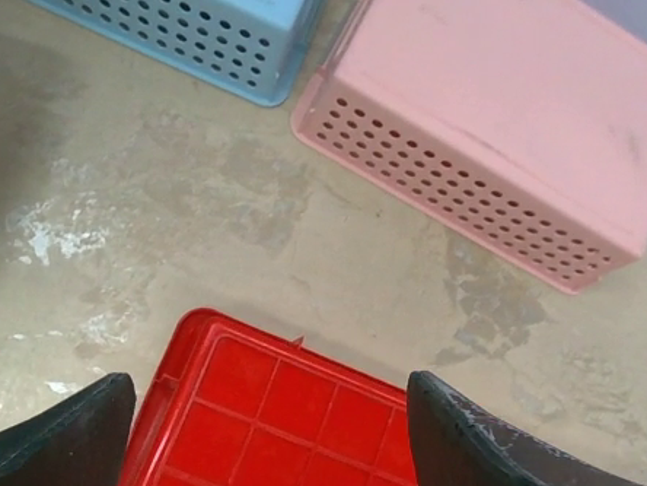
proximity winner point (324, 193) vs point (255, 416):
point (255, 416)
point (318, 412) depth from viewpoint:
0.329 metres
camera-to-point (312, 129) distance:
0.452 metres
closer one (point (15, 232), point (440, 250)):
point (15, 232)
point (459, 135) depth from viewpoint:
0.412 metres
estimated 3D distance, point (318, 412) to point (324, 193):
0.190 metres
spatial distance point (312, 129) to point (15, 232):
0.230 metres
